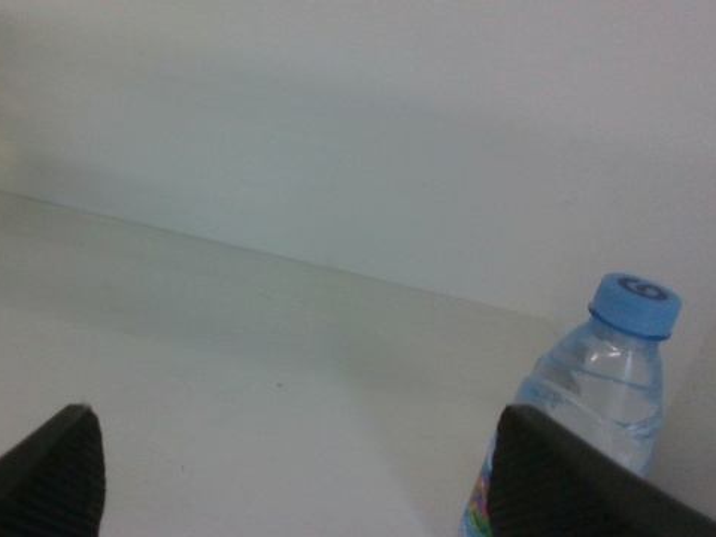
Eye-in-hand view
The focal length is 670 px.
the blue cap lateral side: Right.
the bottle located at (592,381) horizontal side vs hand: Right.
